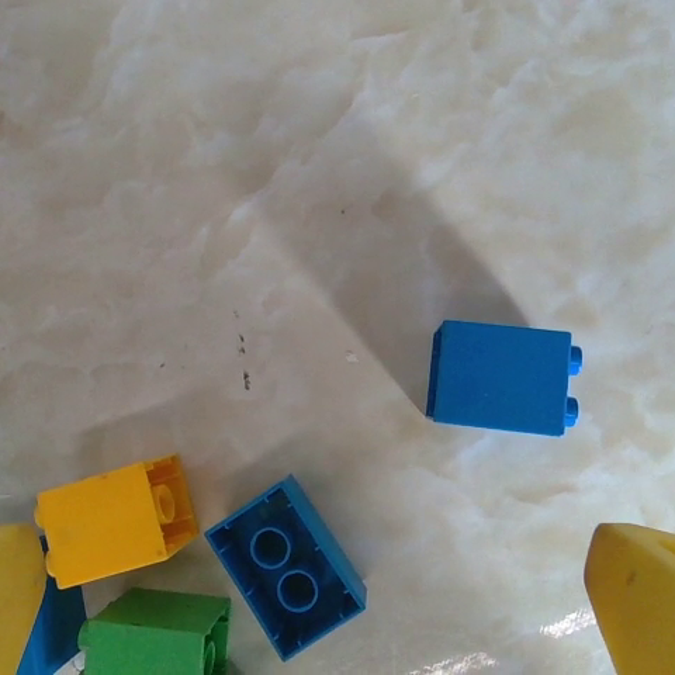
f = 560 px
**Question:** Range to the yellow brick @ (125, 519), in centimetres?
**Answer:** 17.6 centimetres.

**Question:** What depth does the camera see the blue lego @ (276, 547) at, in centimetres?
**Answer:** 18.4 centimetres.

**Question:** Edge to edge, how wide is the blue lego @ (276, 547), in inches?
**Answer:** 1.4 inches.

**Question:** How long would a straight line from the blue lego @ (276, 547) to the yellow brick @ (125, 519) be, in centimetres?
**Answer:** 5.0 centimetres.

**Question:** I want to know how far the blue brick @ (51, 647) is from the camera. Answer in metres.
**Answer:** 0.186 metres.

